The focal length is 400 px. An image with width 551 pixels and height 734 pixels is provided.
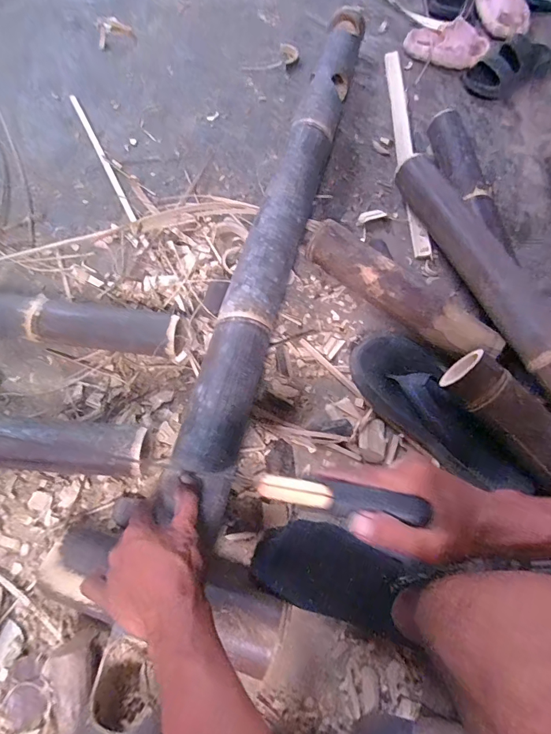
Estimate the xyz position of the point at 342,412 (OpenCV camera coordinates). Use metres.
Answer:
(0.096, 0.066, 0.578)

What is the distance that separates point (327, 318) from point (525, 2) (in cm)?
86.0

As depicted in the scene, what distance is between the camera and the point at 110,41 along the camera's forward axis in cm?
84.5

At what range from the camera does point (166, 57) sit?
2.766 feet

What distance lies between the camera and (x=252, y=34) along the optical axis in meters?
0.89

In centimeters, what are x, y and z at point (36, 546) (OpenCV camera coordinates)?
(-29.8, 22.4, 50.4)

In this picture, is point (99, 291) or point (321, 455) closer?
point (321, 455)

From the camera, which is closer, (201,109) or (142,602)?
(142,602)

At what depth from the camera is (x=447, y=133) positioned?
0.75 m

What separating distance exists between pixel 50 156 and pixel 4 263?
0.755 feet

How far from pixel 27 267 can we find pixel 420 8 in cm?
102.3

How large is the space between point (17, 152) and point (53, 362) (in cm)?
42.1

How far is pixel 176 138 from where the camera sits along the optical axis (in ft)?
2.52

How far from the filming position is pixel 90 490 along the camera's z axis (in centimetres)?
53.0

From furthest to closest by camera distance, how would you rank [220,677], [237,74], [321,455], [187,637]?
[237,74], [321,455], [187,637], [220,677]

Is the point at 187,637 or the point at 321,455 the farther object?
the point at 321,455

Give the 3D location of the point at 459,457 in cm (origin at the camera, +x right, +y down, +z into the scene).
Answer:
(24.6, 12.1, 53.9)

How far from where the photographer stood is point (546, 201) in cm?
74.4

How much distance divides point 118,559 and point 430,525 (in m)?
0.29

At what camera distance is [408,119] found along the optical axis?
79.4 centimetres

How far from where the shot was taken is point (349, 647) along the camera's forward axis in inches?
18.94

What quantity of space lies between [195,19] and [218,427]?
949 millimetres

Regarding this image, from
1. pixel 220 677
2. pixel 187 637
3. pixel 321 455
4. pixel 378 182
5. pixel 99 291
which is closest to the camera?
pixel 220 677
